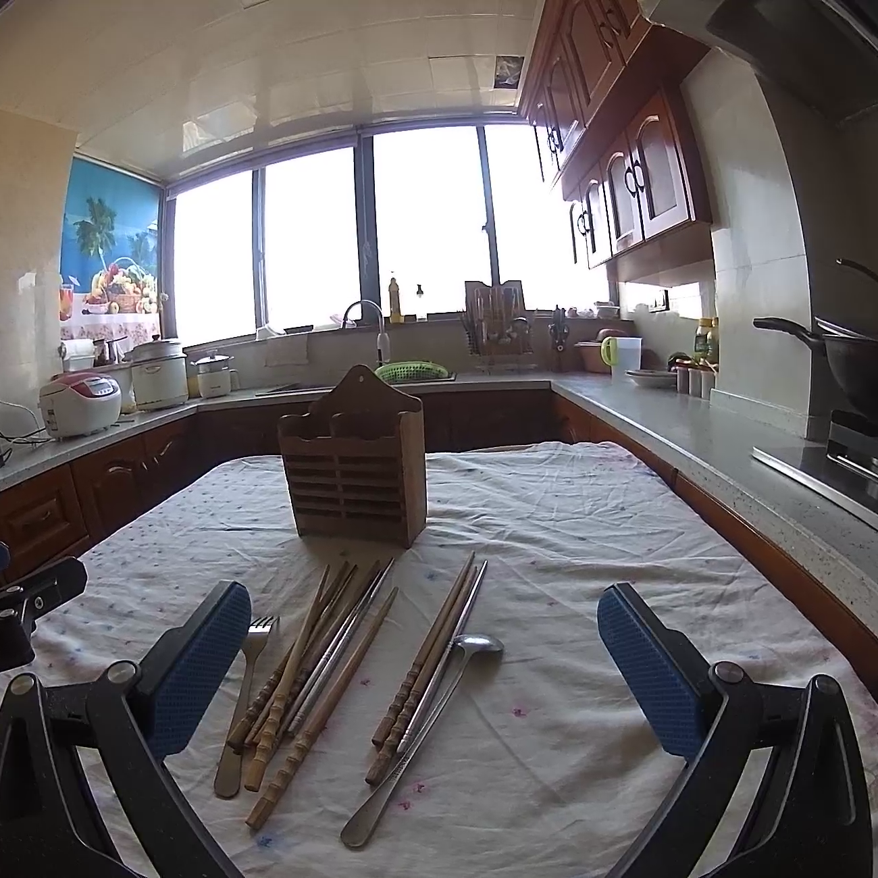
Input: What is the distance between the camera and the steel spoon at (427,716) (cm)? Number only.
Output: 21.0
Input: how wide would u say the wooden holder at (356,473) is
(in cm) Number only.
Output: 15.7
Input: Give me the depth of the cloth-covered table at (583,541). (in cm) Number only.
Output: 39.9
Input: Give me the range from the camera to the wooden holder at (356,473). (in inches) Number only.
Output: 16.5
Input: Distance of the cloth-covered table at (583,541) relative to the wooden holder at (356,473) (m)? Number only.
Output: 0.242
